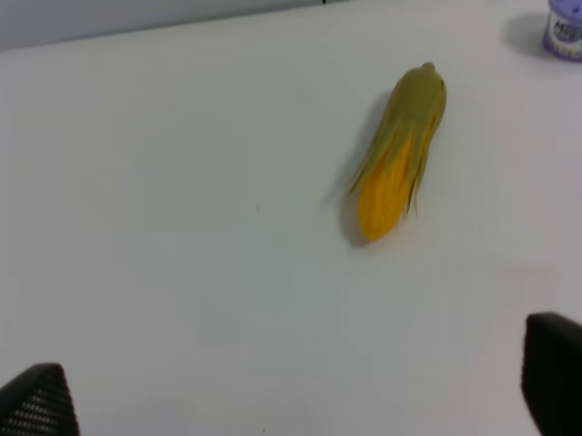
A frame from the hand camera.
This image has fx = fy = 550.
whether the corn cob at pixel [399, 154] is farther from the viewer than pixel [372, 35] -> nope
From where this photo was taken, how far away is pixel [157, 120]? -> The depth is 55.3 cm.
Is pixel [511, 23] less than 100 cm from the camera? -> yep
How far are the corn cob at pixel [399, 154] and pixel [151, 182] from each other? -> Straight line: 22.2 cm.
